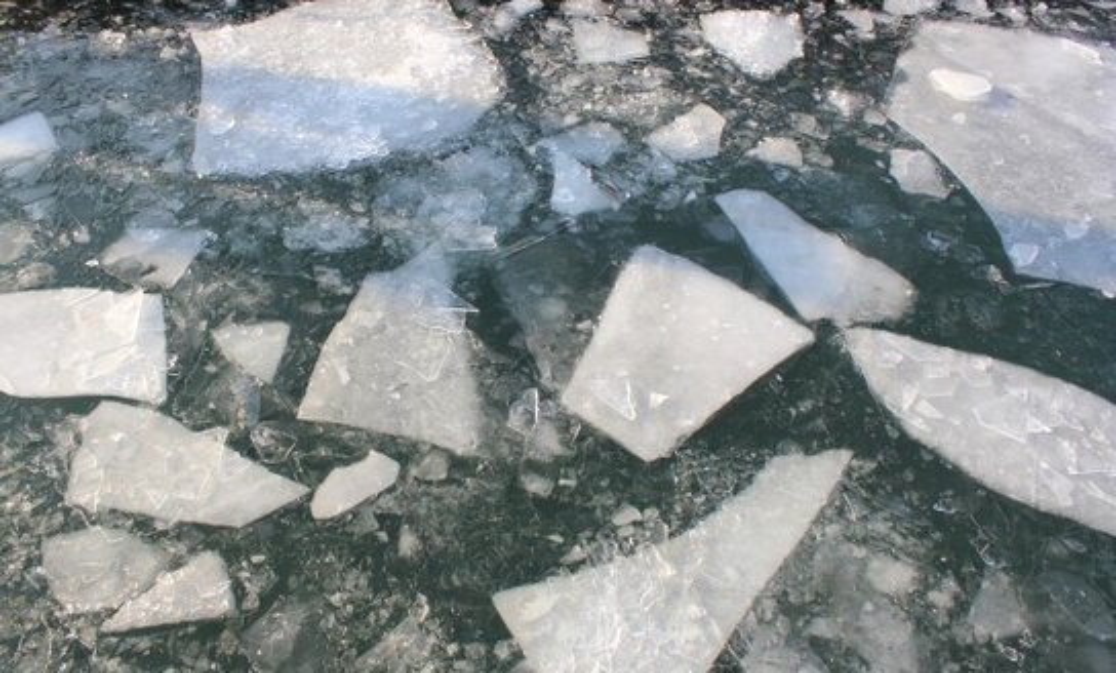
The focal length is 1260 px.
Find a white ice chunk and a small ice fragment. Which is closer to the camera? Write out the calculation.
White ice chunk: pixel (673, 351), depth ≈ 364.9 cm
Small ice fragment: pixel (179, 598), depth ≈ 320.6 cm
Comparison: 320.6 < 364.9
Closer to the camera: small ice fragment
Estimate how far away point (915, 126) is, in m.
4.396
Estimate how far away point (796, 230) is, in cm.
401.3
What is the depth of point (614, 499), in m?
3.396
